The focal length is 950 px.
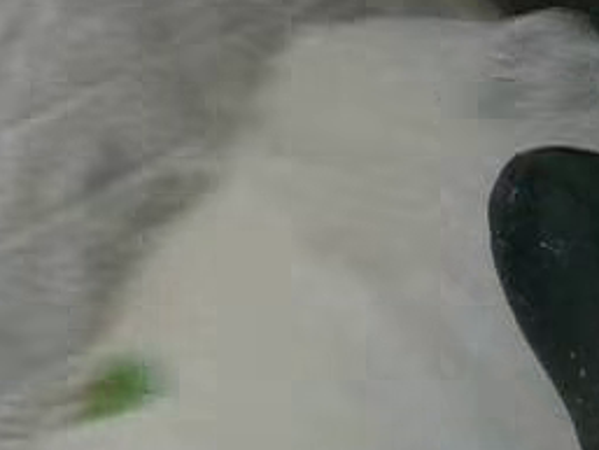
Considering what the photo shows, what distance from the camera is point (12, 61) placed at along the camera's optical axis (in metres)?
0.723

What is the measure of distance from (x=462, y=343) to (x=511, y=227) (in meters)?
0.284

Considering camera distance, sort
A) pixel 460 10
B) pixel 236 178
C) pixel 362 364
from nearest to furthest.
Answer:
1. pixel 362 364
2. pixel 236 178
3. pixel 460 10

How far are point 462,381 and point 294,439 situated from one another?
6.7cm

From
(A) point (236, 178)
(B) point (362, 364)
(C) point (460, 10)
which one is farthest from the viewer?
(C) point (460, 10)

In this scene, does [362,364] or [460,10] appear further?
[460,10]

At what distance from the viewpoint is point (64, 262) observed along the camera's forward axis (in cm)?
57.4

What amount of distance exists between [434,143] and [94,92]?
12.64 inches

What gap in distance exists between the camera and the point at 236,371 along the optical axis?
0.377m

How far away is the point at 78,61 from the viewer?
743mm

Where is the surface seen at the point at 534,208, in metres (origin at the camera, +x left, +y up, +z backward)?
(-0.023, 0.002, -0.101)

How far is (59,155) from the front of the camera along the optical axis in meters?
0.648

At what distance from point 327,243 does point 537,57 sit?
0.230m

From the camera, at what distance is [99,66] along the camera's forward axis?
743 millimetres

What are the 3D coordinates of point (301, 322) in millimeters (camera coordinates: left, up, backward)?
(0, -39, -391)

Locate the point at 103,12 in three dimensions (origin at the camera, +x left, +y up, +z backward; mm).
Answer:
(172, 186, -808)

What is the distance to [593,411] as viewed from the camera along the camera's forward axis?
0.094m

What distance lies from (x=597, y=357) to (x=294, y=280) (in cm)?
31.9

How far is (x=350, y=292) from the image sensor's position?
40.0 centimetres

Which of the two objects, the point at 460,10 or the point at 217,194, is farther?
the point at 460,10

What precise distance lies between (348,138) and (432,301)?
13.1 centimetres

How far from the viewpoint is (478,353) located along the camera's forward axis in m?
0.382
